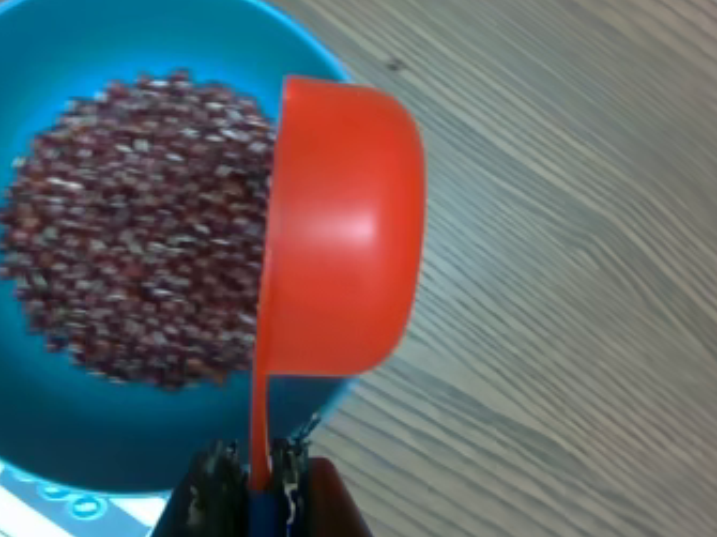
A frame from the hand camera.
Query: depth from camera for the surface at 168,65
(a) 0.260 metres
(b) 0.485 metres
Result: a
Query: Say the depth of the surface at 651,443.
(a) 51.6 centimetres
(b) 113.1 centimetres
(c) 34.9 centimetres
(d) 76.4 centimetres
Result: c
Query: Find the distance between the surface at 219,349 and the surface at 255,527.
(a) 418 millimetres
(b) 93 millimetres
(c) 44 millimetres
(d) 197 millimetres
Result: d
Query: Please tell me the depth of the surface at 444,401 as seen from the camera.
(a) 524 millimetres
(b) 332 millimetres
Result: b
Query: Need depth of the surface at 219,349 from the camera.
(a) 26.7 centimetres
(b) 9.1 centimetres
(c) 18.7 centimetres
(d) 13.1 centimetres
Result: a
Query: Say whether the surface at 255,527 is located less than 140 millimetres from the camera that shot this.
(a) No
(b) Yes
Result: b
